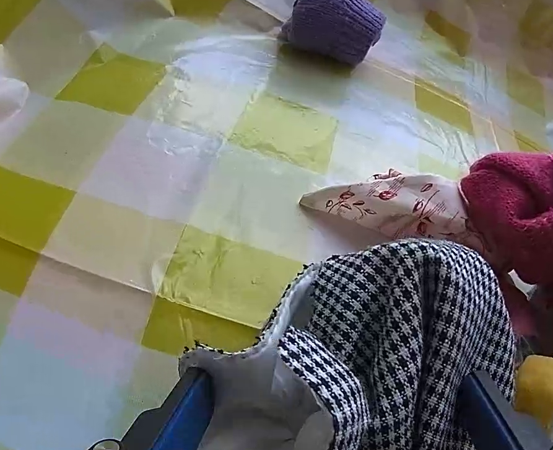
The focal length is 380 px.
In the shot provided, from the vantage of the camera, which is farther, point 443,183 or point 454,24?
point 454,24

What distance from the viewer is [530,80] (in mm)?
351

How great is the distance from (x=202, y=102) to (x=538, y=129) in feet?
1.09

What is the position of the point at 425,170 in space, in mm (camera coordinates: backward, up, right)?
(-227, 36, 93)

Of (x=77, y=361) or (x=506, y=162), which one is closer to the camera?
(x=77, y=361)

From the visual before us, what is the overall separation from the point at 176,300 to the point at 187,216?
4.0 cm

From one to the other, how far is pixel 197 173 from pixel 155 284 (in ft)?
0.20

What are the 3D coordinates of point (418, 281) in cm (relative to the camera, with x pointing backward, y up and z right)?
(-9.7, -1.5, 3.8)

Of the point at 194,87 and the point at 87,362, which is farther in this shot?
the point at 194,87

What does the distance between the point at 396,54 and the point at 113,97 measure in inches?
9.43

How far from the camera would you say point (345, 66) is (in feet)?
0.90

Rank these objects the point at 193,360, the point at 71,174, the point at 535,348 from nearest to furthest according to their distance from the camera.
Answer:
the point at 193,360
the point at 535,348
the point at 71,174

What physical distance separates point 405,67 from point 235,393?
301 mm

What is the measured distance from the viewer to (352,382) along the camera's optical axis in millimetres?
90

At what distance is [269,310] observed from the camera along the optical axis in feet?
0.49

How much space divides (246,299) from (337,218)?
5.8cm

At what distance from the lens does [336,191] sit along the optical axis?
6.92 inches

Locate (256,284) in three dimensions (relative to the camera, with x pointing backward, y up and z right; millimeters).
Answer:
(-155, -24, -8)

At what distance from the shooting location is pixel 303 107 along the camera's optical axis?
0.23 m

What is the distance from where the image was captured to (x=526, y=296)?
155 millimetres

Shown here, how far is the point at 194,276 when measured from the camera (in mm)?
150

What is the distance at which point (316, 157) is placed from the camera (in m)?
0.21

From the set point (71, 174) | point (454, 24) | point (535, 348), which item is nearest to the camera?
point (535, 348)
